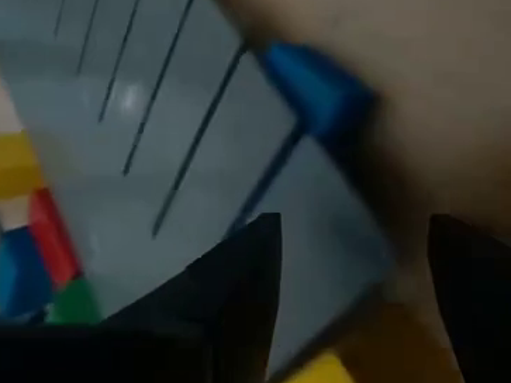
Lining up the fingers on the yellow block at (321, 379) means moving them 9 mm left and 38 mm down.
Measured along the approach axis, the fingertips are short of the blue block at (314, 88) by 23 mm.
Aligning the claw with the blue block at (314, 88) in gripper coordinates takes 11 mm left and 29 mm up.
